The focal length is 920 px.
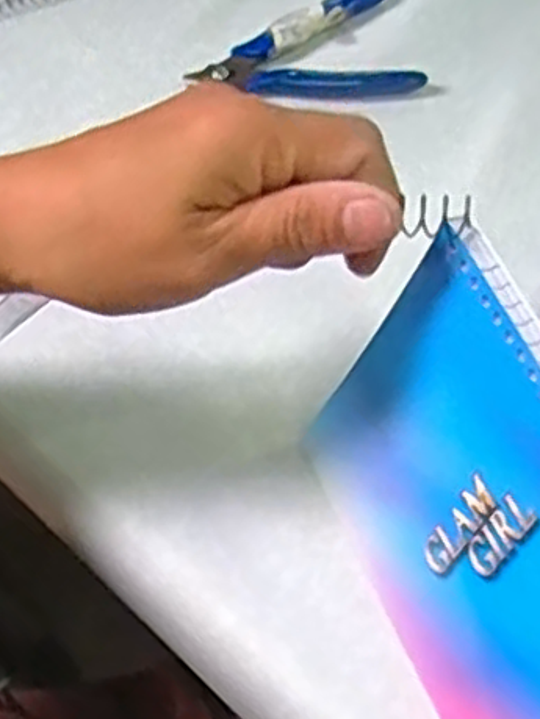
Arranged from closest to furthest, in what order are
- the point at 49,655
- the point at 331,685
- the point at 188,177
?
the point at 188,177
the point at 331,685
the point at 49,655

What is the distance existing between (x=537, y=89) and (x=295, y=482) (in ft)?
0.865

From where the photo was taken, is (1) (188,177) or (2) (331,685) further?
(2) (331,685)

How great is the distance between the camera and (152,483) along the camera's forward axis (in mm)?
371

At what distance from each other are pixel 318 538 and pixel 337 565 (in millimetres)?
13

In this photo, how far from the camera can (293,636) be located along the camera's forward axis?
34.8cm

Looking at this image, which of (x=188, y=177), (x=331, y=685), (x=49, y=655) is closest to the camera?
(x=188, y=177)

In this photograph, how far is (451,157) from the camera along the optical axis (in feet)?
1.534

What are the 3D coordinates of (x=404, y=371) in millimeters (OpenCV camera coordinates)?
(45, 4, 317)

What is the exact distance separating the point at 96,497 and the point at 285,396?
0.092 m

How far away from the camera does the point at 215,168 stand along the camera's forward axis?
0.248m

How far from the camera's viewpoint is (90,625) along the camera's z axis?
3.415 feet

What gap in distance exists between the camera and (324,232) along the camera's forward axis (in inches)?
10.15

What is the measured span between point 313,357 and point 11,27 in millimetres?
248

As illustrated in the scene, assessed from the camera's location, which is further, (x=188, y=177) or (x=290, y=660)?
(x=290, y=660)

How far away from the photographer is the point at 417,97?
19.02 inches

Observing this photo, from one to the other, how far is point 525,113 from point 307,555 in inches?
10.55

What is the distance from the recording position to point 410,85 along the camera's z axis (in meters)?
0.485

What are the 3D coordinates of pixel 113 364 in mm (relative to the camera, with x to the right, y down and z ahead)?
(-69, 3, 396)

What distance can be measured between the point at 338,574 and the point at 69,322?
0.157 m

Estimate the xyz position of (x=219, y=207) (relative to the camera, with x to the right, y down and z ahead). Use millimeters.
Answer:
(-14, -42, 255)

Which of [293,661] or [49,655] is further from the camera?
[49,655]

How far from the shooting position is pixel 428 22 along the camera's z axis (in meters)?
0.510
